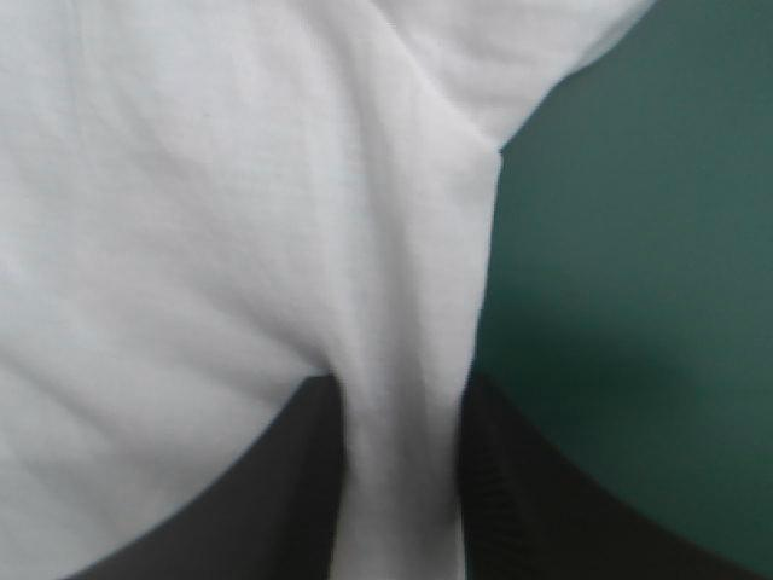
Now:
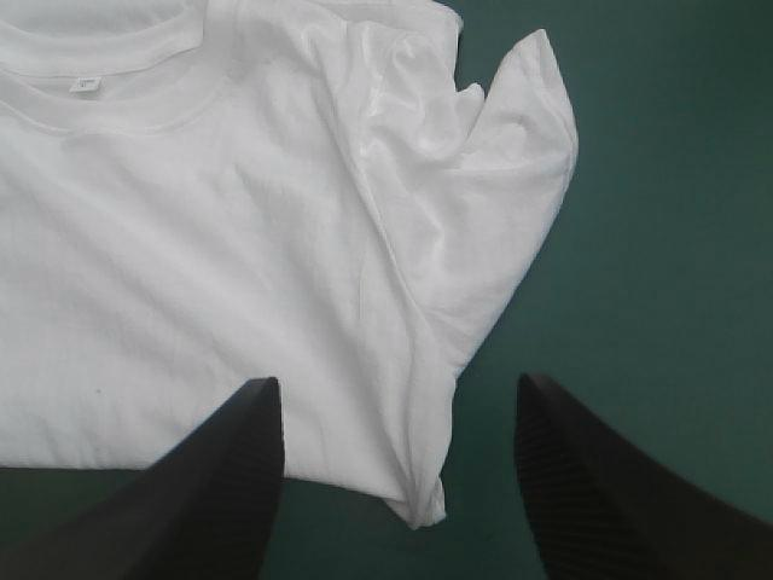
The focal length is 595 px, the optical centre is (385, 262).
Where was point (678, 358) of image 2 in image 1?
out of view
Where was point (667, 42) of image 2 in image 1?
out of view
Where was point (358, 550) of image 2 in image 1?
out of view
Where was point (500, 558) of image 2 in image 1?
out of view
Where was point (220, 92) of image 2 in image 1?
out of view
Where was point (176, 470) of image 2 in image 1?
on the gripper
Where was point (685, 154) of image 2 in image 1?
out of view
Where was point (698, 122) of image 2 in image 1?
out of view
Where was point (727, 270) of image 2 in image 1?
out of view
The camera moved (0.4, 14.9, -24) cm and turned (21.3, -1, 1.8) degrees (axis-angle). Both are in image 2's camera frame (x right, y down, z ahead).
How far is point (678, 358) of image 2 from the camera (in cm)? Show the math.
Same point in image 1: out of view, so can't triangulate
Depth ≈ 30.0 cm
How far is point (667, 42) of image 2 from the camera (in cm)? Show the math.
Same point in image 1: out of view, so can't triangulate
Depth ≈ 33.6 cm
